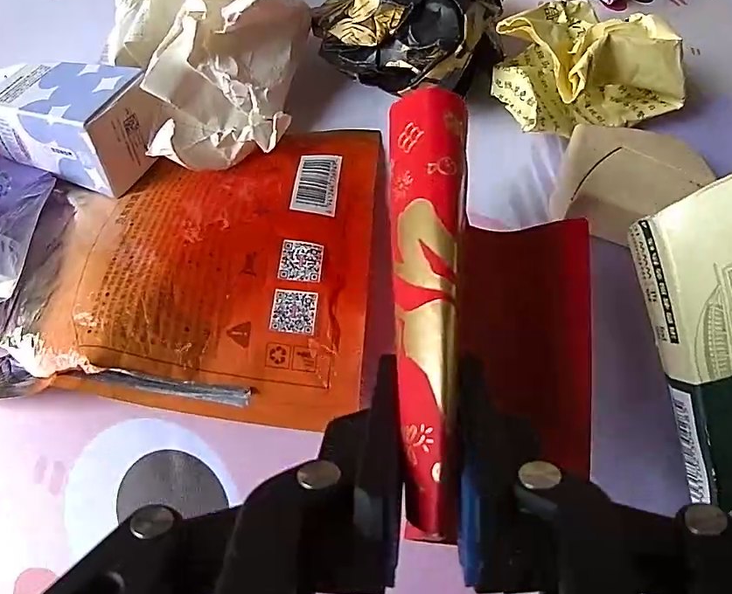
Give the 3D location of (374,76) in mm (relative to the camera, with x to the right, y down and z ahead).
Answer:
(2, -81, 186)

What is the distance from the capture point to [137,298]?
15.0cm

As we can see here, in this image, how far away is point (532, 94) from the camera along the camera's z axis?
0.548 ft

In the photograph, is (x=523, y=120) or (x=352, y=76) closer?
(x=523, y=120)

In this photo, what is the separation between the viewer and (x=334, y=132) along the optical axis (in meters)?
0.201

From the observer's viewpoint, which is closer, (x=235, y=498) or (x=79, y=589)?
(x=79, y=589)

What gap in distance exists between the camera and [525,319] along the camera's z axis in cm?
13.1

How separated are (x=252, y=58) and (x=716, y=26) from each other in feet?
0.781

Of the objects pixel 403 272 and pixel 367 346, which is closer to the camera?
pixel 403 272

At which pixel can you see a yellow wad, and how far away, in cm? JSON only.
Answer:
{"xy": [595, 65], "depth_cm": 16.4}

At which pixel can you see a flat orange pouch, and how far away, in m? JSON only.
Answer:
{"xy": [210, 275], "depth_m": 0.159}

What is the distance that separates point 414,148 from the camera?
106 mm

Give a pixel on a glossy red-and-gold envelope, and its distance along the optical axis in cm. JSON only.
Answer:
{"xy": [428, 258], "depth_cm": 9.8}

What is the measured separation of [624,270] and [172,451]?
0.538 ft

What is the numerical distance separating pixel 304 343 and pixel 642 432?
10.9 centimetres

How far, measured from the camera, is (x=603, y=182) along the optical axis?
6.17 inches

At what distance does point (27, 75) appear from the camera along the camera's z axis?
0.604 feet

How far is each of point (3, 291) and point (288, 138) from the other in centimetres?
12.2

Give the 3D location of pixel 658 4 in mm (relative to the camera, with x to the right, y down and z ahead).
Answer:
(154, -152, 222)

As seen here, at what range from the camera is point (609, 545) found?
0.062 m
